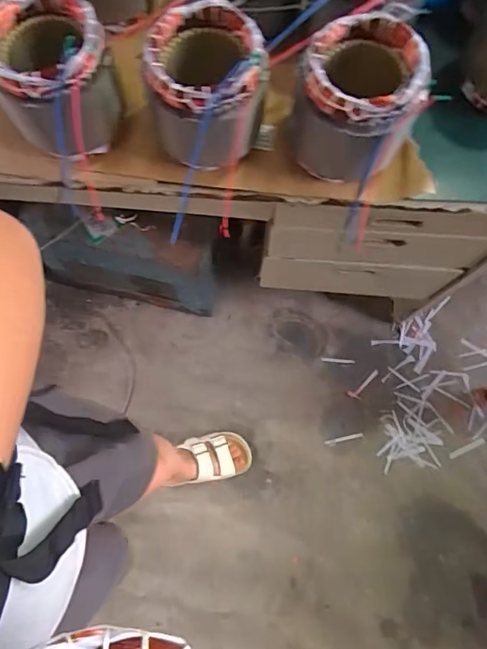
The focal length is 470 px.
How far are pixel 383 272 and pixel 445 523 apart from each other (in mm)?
770

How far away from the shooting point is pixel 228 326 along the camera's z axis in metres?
1.43

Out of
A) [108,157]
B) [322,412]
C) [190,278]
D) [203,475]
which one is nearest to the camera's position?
[108,157]

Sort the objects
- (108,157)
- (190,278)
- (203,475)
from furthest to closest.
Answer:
1. (203,475)
2. (190,278)
3. (108,157)

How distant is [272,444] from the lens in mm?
1332

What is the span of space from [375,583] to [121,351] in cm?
95.6

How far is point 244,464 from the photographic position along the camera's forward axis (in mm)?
1295

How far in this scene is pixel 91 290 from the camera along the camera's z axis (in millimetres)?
1428

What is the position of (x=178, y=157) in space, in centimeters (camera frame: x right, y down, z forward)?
(-9.2, -23.7, 64.9)

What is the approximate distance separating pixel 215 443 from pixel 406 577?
62.7 cm

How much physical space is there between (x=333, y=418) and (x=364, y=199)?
832mm

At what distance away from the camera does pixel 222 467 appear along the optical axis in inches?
49.80

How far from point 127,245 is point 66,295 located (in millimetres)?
501

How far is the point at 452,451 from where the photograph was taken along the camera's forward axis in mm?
1360

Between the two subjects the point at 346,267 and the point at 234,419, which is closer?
the point at 346,267

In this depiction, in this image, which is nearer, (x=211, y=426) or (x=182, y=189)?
(x=182, y=189)

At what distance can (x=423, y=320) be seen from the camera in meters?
1.44

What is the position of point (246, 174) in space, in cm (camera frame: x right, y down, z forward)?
(0.4, -22.5, 69.0)

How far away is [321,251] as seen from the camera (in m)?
0.93

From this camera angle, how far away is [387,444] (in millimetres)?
1359

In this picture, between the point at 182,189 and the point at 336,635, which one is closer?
the point at 182,189

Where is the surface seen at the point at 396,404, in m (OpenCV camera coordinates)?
(0.446, 0.234, 1.388)

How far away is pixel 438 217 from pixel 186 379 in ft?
2.89
